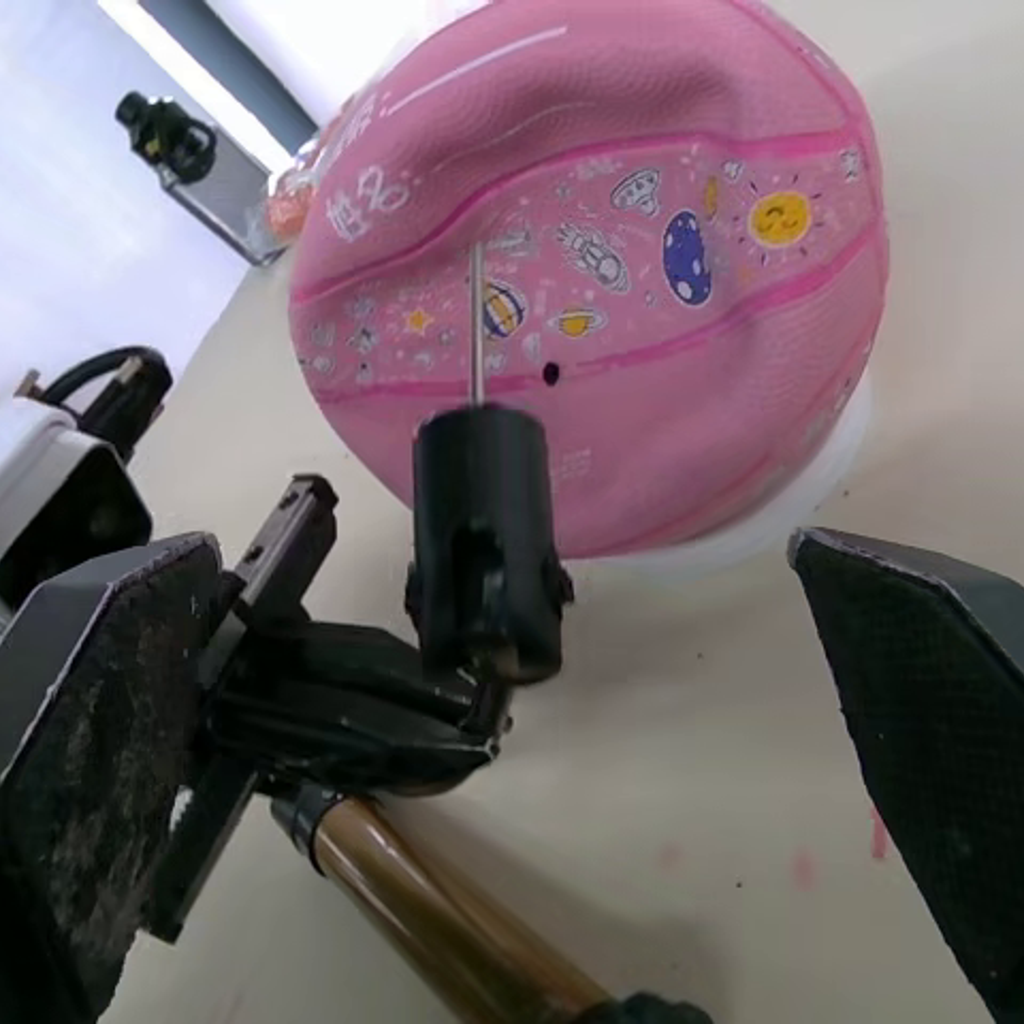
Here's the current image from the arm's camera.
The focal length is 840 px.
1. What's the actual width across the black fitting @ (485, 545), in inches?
0.7 in
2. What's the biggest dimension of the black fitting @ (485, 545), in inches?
1.4 in
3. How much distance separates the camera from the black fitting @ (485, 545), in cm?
10.6 cm
